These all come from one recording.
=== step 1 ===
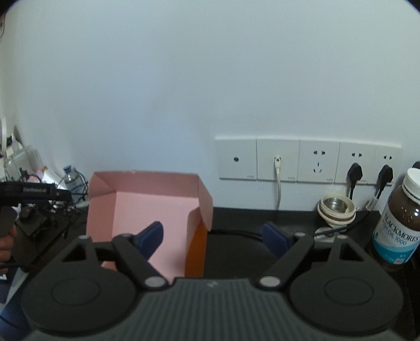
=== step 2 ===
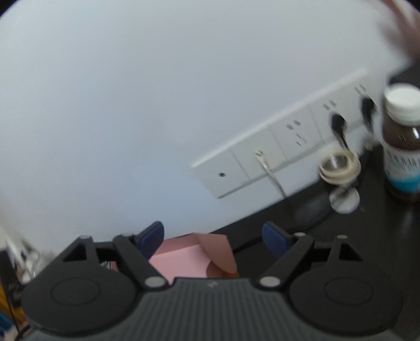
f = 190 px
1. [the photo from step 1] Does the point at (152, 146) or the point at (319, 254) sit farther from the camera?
The point at (152, 146)
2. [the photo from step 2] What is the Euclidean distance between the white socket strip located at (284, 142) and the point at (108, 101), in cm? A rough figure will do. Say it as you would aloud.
Thirty-one centimetres
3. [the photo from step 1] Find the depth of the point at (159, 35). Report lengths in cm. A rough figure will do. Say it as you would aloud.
Thirty-three centimetres
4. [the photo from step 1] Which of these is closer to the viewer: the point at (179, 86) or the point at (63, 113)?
The point at (179, 86)
